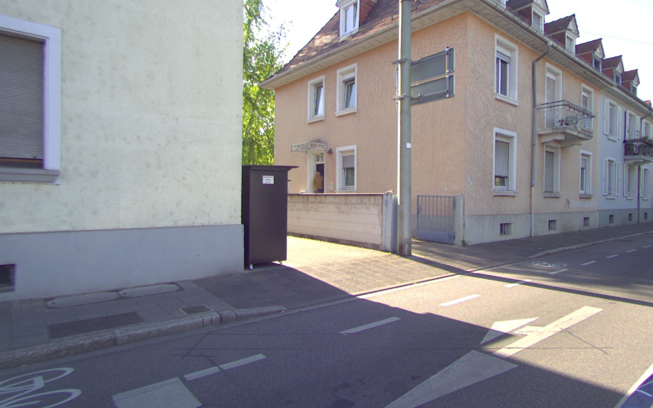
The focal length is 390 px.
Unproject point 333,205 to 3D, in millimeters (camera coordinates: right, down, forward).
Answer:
(223, 33, 11733)

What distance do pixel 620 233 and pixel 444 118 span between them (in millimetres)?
10203

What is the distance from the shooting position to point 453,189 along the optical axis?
488 inches

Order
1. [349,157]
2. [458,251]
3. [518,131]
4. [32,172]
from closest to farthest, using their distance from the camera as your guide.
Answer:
[32,172], [458,251], [518,131], [349,157]

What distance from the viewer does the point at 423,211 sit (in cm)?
1324

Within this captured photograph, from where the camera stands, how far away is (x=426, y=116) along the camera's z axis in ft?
43.1

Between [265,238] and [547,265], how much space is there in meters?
6.64

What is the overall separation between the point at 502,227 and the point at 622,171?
14437mm

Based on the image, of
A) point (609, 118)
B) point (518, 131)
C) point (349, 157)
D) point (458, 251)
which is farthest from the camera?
point (609, 118)

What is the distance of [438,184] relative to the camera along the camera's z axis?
42.1 ft

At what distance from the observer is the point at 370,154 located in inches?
601

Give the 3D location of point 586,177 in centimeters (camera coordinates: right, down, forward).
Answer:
(1330, -130, 1931)

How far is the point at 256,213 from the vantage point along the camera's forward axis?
753 centimetres

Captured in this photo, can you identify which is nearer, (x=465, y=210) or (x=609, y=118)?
(x=465, y=210)

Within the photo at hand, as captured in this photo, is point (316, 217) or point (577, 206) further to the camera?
point (577, 206)

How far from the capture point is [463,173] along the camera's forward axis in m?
12.1

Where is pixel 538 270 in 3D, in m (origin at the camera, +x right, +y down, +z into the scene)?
(4.62, 1.39, 8.28)

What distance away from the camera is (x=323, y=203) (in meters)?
12.1

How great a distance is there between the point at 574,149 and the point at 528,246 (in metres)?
8.77

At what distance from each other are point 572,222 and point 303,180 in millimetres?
12697

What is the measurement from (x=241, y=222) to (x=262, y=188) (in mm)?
752

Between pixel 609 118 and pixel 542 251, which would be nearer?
pixel 542 251

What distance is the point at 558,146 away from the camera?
16.7 m
